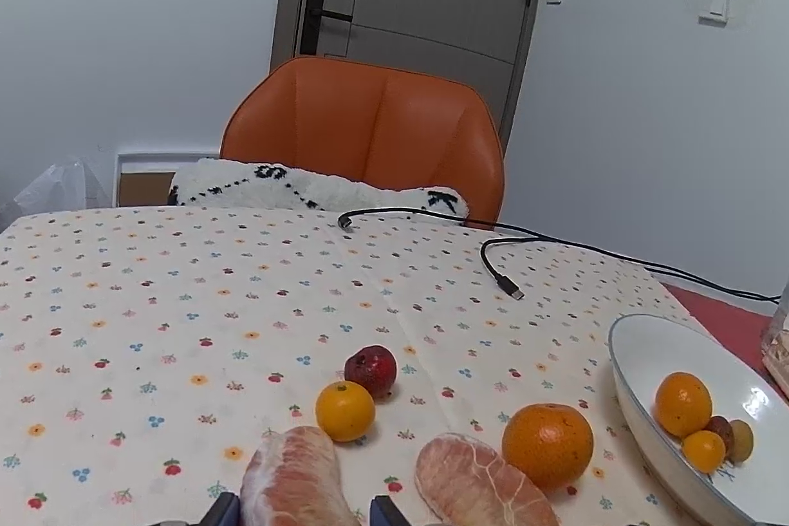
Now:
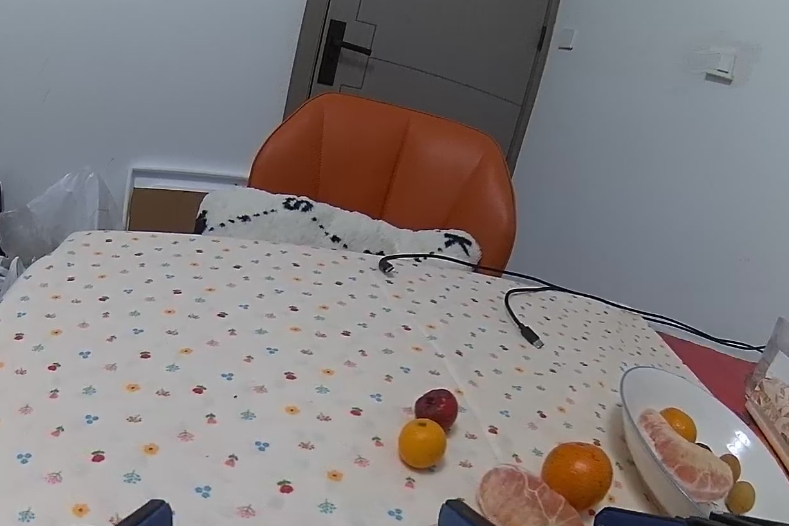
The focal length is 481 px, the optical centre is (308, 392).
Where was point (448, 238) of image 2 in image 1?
[432, 195]
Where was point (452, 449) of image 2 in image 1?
[389, 416]
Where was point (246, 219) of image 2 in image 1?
[217, 191]
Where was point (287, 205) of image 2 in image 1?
[260, 173]
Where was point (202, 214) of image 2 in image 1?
[173, 190]
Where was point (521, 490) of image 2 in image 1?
[467, 467]
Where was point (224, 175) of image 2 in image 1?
[212, 153]
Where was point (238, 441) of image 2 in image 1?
[130, 417]
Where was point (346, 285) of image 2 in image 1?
[295, 243]
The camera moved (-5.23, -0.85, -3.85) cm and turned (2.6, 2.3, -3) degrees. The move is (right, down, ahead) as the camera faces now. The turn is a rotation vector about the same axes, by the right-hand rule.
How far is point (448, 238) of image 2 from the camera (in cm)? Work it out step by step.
Match in image 1: (432, 195)
Lens distortion: too large to triangulate
Depth by eye ~ 74.4 cm
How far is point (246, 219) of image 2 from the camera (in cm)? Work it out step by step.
Match in image 1: (217, 191)
Lens distortion: too large to triangulate
Depth by eye ~ 72.8 cm
